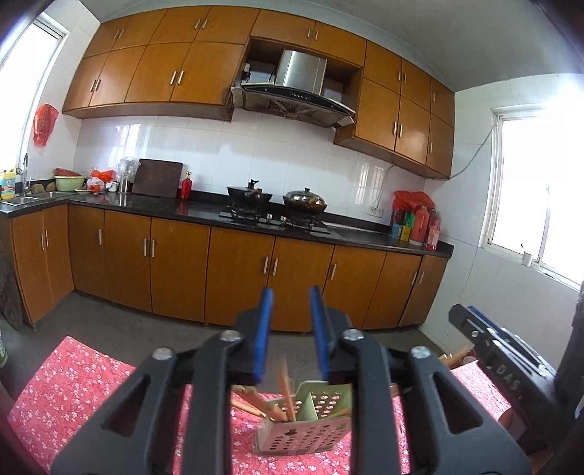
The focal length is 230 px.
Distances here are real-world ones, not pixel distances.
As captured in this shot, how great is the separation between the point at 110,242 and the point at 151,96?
106.3 cm

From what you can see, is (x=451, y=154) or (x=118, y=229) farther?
(x=451, y=154)

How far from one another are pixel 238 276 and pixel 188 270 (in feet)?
1.068

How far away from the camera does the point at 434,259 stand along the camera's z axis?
165.9 centimetres

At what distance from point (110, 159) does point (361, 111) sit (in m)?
2.227

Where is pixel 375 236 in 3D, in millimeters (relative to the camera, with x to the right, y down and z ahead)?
(721, -19, 1834)

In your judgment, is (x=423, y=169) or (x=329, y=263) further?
(x=423, y=169)

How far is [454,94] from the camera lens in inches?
61.33

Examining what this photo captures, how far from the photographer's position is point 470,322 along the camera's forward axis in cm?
13.2

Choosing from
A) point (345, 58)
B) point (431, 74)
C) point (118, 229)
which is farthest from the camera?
point (431, 74)

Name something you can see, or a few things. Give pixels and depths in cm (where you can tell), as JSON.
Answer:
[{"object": "red floral tablecloth", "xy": [84, 387]}, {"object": "pale green perforated utensil holder", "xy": [303, 431], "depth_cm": 21.0}]

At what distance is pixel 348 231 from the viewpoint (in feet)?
5.833

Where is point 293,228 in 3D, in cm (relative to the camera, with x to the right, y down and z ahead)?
(1.3, -6.4, 144.6)

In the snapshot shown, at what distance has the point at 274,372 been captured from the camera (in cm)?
115.3

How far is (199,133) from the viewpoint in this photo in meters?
1.627

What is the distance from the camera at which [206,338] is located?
1.317 meters

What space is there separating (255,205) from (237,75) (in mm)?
999

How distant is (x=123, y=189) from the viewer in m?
1.496
